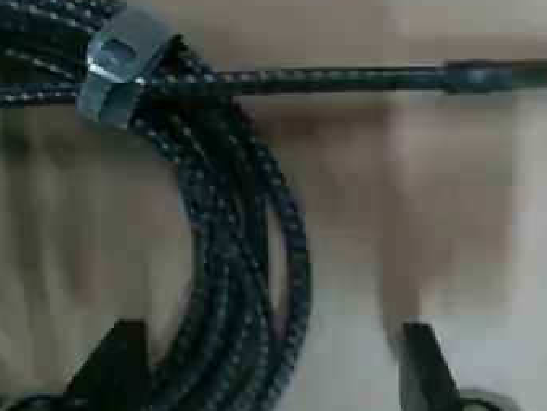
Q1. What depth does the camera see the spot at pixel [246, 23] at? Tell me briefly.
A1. The camera is separated from the spot at pixel [246, 23] by 13.9 cm.

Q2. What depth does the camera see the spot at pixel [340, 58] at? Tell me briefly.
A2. The camera is separated from the spot at pixel [340, 58] by 13.8 cm.

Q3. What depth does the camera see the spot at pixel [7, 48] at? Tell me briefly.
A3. The camera is separated from the spot at pixel [7, 48] by 13.7 cm.

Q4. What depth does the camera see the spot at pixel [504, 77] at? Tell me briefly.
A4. The camera is separated from the spot at pixel [504, 77] by 12.9 cm.

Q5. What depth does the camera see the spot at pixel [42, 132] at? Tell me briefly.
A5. The camera is separated from the spot at pixel [42, 132] by 15.4 cm.

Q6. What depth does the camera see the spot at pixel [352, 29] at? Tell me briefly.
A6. The camera is separated from the spot at pixel [352, 29] by 13.5 cm.

